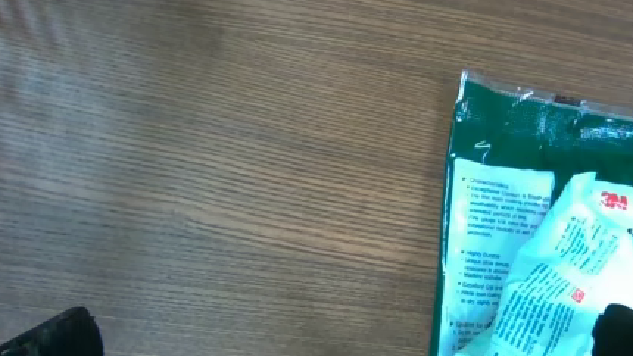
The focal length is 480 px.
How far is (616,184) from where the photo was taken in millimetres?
235

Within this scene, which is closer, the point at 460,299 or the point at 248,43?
the point at 460,299

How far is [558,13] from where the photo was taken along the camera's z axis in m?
0.26

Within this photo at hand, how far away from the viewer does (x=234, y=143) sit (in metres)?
0.24

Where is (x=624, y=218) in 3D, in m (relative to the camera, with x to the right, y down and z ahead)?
(0.156, 0.021, 0.230)

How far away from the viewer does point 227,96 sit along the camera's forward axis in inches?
9.44

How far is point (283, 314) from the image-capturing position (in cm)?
22.9

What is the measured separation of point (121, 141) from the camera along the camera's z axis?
234 millimetres

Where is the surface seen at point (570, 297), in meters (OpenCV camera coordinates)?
(0.108, 0.051, 0.196)

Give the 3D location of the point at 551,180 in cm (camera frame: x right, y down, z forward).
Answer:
(11.8, 0.1, 23.2)

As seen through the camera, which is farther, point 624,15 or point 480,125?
point 624,15

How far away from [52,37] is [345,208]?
16.5 centimetres

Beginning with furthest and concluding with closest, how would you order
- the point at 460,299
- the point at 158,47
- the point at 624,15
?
the point at 624,15 → the point at 158,47 → the point at 460,299

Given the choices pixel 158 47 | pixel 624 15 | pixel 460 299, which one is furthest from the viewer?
pixel 624 15

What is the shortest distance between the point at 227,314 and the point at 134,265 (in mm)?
48

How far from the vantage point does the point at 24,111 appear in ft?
0.76

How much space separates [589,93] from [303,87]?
159 millimetres

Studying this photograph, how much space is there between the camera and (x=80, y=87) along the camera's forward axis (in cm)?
23.6

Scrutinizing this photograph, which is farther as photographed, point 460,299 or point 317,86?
point 317,86

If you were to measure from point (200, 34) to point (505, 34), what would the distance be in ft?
0.54

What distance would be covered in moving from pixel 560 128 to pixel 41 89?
26.0cm

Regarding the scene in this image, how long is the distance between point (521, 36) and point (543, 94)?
3.5cm

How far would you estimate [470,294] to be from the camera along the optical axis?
0.22 metres
